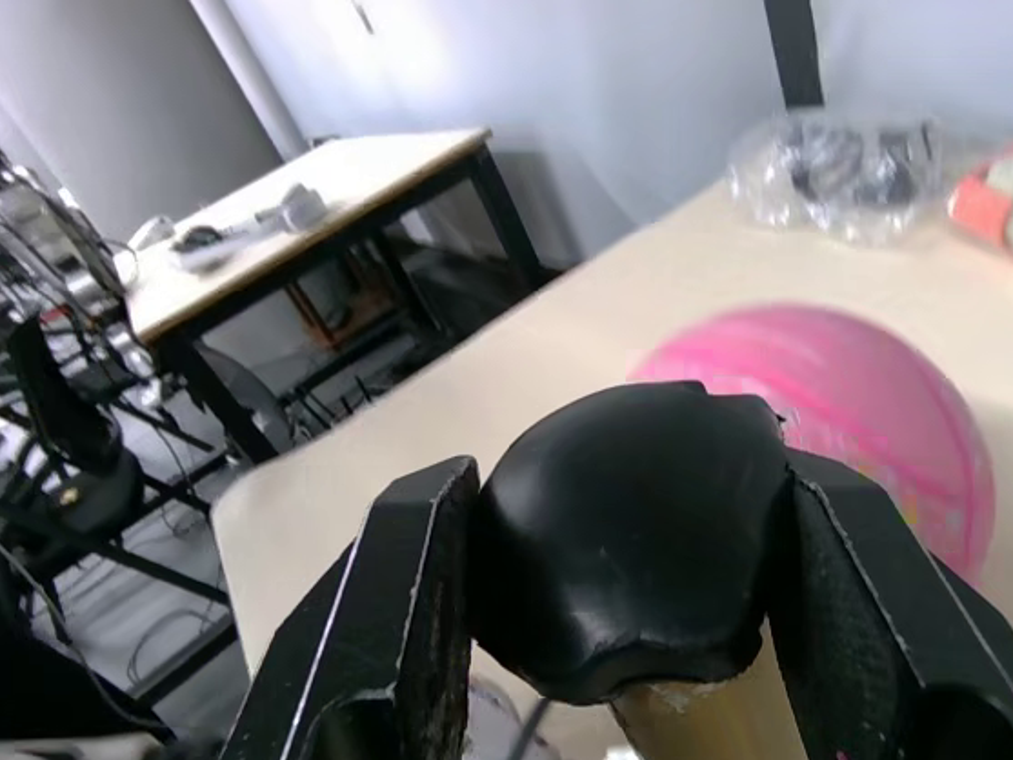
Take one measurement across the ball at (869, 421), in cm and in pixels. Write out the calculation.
True span ≈ 12.9 cm
Opposite edges: (707, 323), (993, 496)
Span in the image = sqrt((993 - 707)^2 + (496 - 323)^2) = 334 px
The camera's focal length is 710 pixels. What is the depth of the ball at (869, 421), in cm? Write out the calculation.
Distance = focal length * true span / span in the image = 710 * 12.9 / 334 = 27.4 cm
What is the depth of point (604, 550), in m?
0.076
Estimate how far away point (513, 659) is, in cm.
8.2
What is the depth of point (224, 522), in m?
0.701
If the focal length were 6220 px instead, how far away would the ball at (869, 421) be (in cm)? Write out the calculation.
Distance = focal length * true span / span in the image = 6220 * 12.9 / 334 = 240.2 cm
